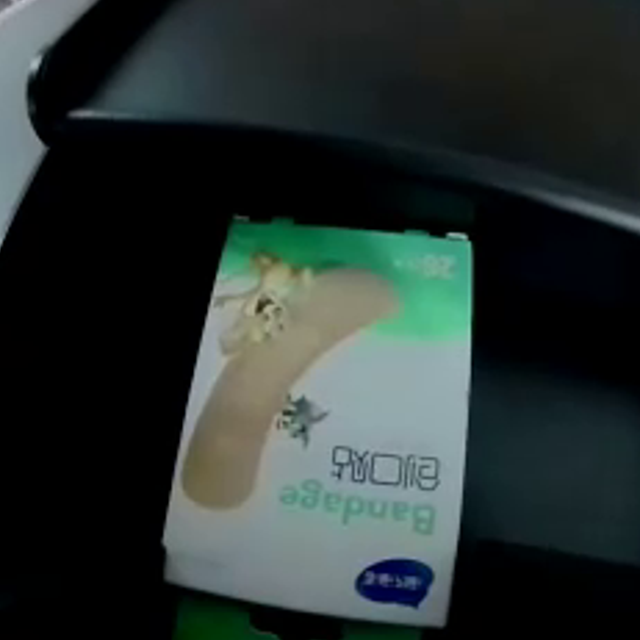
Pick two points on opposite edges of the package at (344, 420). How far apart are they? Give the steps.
True span: about 6.0 cm
Edges: (190, 403), (463, 434)
Span in the image = sqrt((463 - 190)^2 + (434 - 403)^2) = 275 px
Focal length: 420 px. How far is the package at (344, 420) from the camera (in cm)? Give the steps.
Distance from the camera = focal length * true span / span in the image = 420 * 6.0 / 275 = 9.2 cm
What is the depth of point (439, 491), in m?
0.081
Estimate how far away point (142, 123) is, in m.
0.087
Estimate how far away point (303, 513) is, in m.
0.081
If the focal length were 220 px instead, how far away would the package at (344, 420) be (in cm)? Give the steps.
Distance from the camera = focal length * true span / span in the image = 220 * 6.0 / 275 = 4.8 cm
